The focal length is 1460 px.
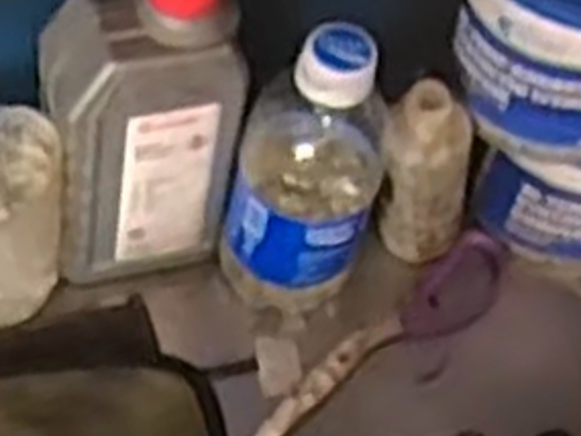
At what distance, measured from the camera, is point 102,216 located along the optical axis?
65.8cm

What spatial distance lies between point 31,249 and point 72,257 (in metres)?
0.045

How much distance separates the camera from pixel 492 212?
0.740 metres

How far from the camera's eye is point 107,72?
58.9cm

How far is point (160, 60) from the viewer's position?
23.38 inches

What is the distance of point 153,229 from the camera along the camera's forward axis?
67.9 centimetres

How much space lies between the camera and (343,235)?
655mm

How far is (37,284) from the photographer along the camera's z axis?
656mm

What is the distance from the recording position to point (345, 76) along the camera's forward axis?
591mm

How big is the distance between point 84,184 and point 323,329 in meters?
0.145

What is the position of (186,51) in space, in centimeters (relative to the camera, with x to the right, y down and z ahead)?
(-4.2, -6.7, 59.6)

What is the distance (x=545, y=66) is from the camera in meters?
0.622

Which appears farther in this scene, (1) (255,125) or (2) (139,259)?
(2) (139,259)

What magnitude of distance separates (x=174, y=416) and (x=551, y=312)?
0.687 ft

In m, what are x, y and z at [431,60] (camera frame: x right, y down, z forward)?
(0.066, -0.075, 0.715)

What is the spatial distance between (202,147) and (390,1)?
0.427 ft

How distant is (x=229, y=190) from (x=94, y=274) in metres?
0.082

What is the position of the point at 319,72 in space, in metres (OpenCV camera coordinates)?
(0.011, -0.058, 0.591)

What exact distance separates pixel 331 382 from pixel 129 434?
99mm
